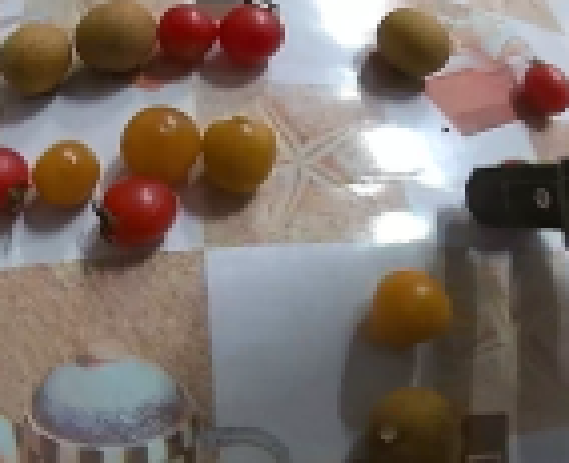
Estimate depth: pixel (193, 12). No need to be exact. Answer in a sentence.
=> Pixel (193, 12) sits 6 inches from the camera.
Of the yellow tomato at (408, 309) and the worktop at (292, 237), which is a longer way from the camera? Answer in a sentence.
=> Measured from the camera, the farther of the yellow tomato at (408, 309) and the worktop at (292, 237) is the worktop.
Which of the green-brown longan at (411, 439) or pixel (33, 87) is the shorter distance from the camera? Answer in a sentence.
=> Looking at the green-brown longan at (411, 439) and pixel (33, 87), what sits nearer the lens is the green-brown longan at (411, 439).
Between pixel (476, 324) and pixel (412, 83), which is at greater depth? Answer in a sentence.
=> Comparing how far pixel (476, 324) and pixel (412, 83) are from the camera, the farther is pixel (412, 83).
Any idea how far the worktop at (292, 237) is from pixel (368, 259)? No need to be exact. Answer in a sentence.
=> The estimated distance from pixel (368, 259) to the worktop at (292, 237) is 1 inch.
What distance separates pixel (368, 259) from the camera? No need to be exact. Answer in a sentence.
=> The estimated depth of pixel (368, 259) from the camera is 6 inches.
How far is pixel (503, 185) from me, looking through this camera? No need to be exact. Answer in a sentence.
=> Pixel (503, 185) sits 5 inches from the camera.
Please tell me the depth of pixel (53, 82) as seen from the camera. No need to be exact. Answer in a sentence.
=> Pixel (53, 82) sits 6 inches from the camera.
